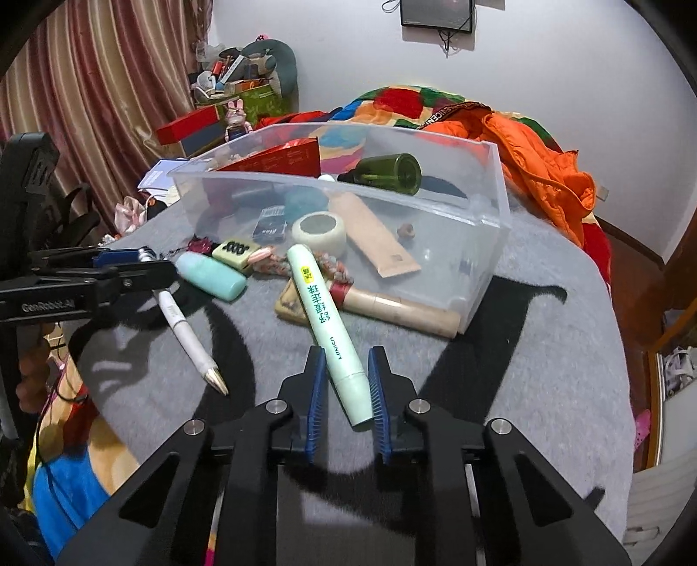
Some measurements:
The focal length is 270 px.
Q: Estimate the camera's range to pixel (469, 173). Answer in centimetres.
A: about 22.1 centimetres
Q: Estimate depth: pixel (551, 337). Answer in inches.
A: about 5.4 inches
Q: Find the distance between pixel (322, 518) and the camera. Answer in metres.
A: about 0.081 metres
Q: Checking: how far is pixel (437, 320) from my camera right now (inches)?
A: about 5.7 inches
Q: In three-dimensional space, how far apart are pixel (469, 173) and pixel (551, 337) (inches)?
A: about 6.6 inches
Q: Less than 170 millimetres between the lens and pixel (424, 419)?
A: yes
